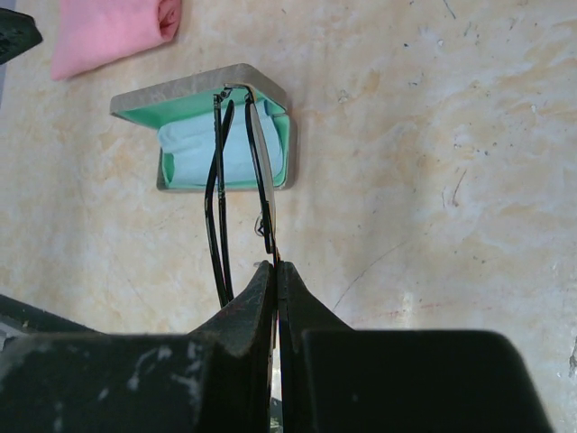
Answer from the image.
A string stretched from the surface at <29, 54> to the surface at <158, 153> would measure 39.2 cm.
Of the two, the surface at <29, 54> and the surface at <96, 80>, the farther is the surface at <29, 54>.
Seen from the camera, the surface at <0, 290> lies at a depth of 56.1 cm.
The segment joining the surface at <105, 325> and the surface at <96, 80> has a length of 33.0 cm.
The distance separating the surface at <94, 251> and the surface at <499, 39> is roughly 47.9 cm.
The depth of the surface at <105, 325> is 42.7 cm.
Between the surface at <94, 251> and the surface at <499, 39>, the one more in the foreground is the surface at <499, 39>.
